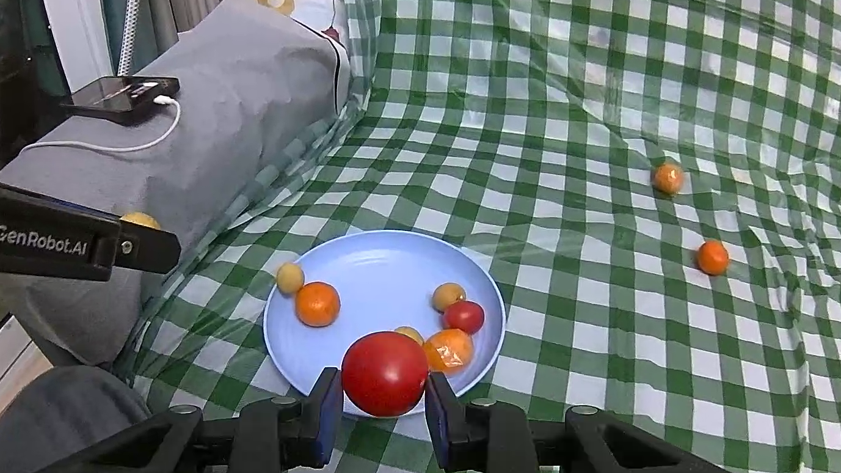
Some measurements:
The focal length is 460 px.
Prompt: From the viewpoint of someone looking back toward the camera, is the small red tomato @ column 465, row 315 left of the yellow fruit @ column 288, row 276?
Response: yes

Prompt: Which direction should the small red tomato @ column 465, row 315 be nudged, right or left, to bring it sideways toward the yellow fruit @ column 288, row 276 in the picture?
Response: left

